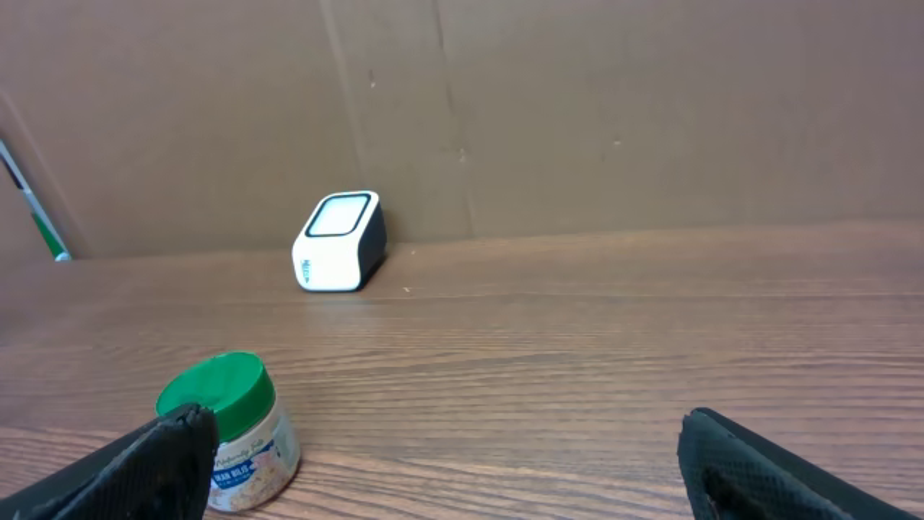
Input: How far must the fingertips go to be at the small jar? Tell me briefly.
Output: approx 252mm
